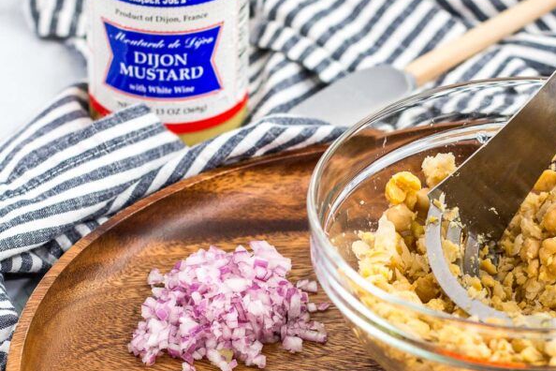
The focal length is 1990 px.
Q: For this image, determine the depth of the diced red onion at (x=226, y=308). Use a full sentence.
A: Relative to the camera, the diced red onion at (x=226, y=308) sits at a depth of 80.1 centimetres.
